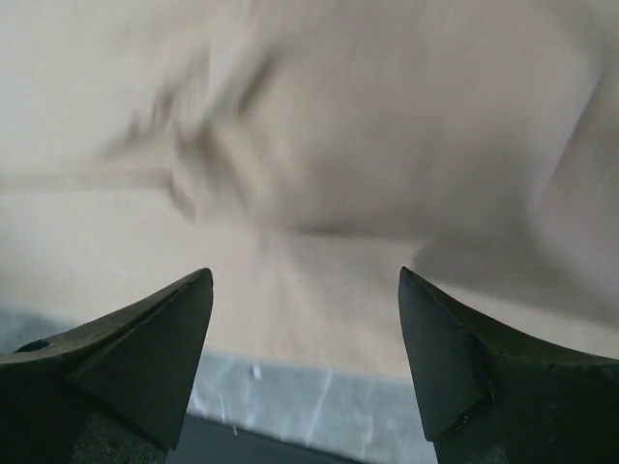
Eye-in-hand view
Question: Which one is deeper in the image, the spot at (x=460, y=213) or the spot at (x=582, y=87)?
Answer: The more distant is the spot at (x=460, y=213).

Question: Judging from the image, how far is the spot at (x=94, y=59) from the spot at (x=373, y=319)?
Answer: About 17.5 centimeters.

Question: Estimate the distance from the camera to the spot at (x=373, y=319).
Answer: 18.5 centimeters from the camera.

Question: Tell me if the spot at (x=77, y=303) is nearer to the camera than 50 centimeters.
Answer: Yes.

